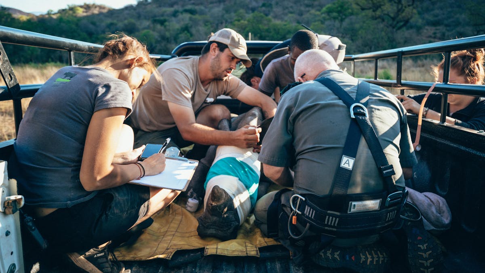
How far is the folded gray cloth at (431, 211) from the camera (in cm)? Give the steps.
Endpoints: (406, 186), (435, 230)
Actual size ≈ 33.4 cm
Apparent size = √((435 − 406)² + (230 − 186)²) = 53 px
Focal length ≈ 350 px
Depth = focal length × actual size ÷ apparent size = 350 × 33.4 ÷ 53 = 220.6 cm
